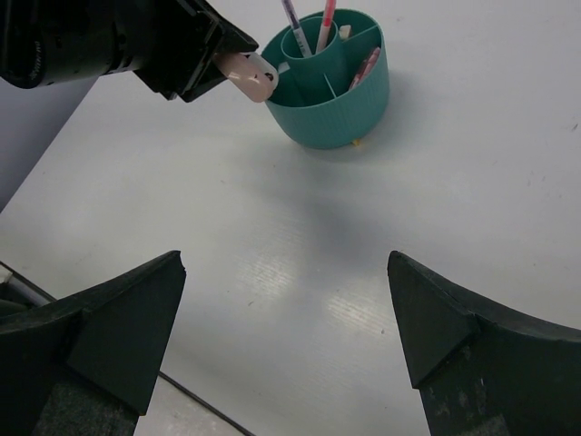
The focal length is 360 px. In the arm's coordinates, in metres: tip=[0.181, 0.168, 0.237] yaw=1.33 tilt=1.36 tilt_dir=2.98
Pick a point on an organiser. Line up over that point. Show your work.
Organiser: pixel (329, 108)
Going straight down, the gripper lands at: (379, 337)
Gap right in the picture: about -0.014 m
Gap up in the picture: about 0.211 m
Picture right, in the arm's axes = (cos(yaw), sin(yaw)) = (cos(1.33), sin(1.33)) = (0.238, 0.971)
Picture up, in the arm's axes = (-sin(yaw), cos(yaw)) = (-0.971, 0.238)
Move = gap right * picture right + gap up * picture up = -0.014 * (0.238, 0.971) + 0.211 * (-0.971, 0.238) = (-0.208, 0.037) m
New position = tip + move = (0.181, 0.168) + (-0.208, 0.037) = (-0.027, 0.205) m
Distance to move = sqrt((-0.208)^2 + 0.037^2) = 0.211 m
Lined up already (within 0.02 m)? 0.211 >= 0.02, so no
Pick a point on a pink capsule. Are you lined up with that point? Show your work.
Pink capsule: pixel (368, 66)
Going straight down, the gripper lands at: (379, 337)
Gap right in the picture: about 0.029 m (measured parallel to the ground, though from here the point appears left of the landing spot)
Gap up in the picture: about 0.265 m
Picture right, in the arm's axes = (cos(yaw), sin(yaw)) = (cos(1.33), sin(1.33)) = (0.238, 0.971)
Picture up, in the arm's axes = (-sin(yaw), cos(yaw)) = (-0.971, 0.238)
Move = gap right * picture right + gap up * picture up = 0.029 * (0.238, 0.971) + 0.265 * (-0.971, 0.238) = (-0.250, 0.091) m
New position = tip + move = (0.181, 0.168) + (-0.250, 0.091) = (-0.069, 0.259) m
Distance to move = sqrt((-0.250)^2 + 0.091^2) = 0.266 m
Lined up (within 0.02 m)? 0.266 >= 0.02, so no
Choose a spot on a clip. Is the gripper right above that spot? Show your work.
Clip: pixel (251, 76)
Going straight down, the gripper lands at: (379, 337)
Gap right in the picture: about -0.066 m
Gap up in the picture: about 0.205 m
Picture right, in the arm's axes = (cos(yaw), sin(yaw)) = (cos(1.33), sin(1.33)) = (0.238, 0.971)
Picture up, in the arm's axes = (-sin(yaw), cos(yaw)) = (-0.971, 0.238)
Move = gap right * picture right + gap up * picture up = -0.066 * (0.238, 0.971) + 0.205 * (-0.971, 0.238) = (-0.215, -0.015) m
New position = tip + move = (0.181, 0.168) + (-0.215, -0.015) = (-0.034, 0.153) m
Distance to move = sqrt((-0.215)^2 + (-0.015)^2) = 0.216 m
Lined up (within 0.02 m)? 0.216 >= 0.02, so no
